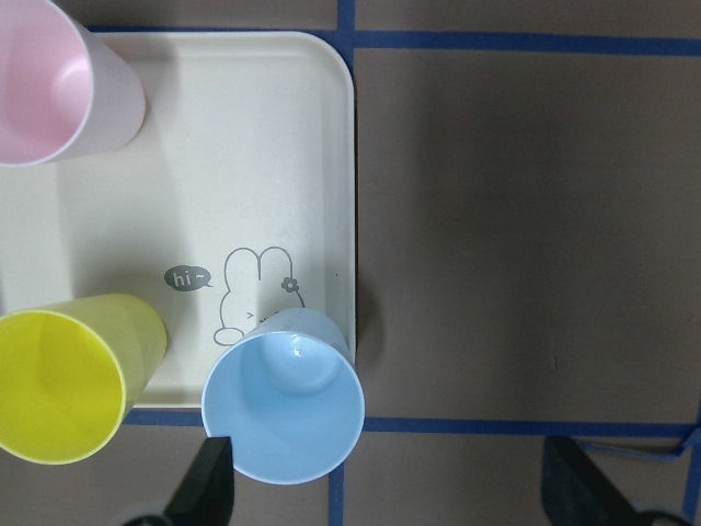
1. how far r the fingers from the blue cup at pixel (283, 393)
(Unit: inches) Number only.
6.3
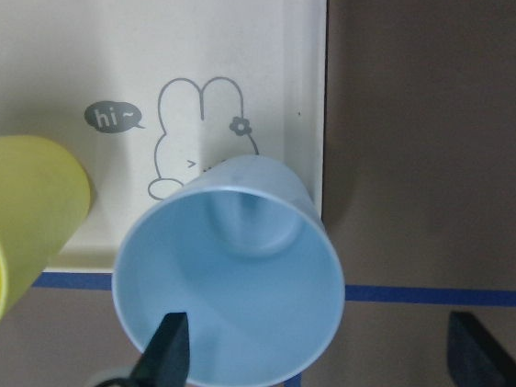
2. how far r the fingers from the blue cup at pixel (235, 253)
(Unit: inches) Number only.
2.8
